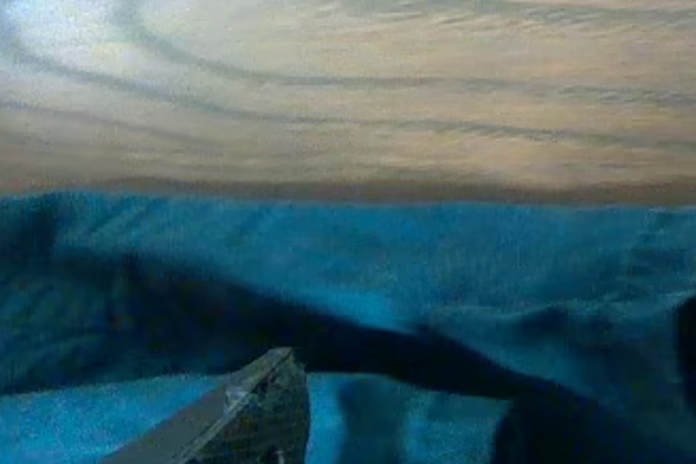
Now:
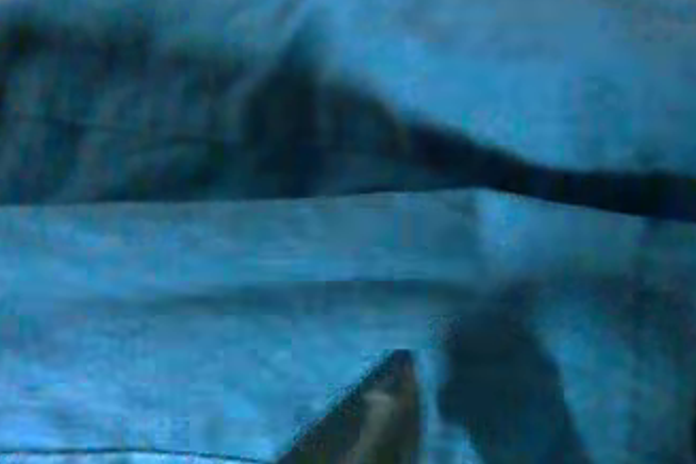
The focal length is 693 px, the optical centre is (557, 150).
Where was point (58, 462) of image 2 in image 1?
out of view
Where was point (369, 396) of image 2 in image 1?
on the gripper
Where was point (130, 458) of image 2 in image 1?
out of view
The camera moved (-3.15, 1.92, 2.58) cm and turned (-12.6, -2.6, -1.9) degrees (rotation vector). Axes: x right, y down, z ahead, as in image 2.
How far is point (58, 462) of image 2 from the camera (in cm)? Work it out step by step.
In image 1: out of view, so can't triangulate
Depth ~ 12.4 cm
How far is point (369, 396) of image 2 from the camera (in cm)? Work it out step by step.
In image 1: it moves with the camera, so can't triangulate
Depth ~ 7.6 cm
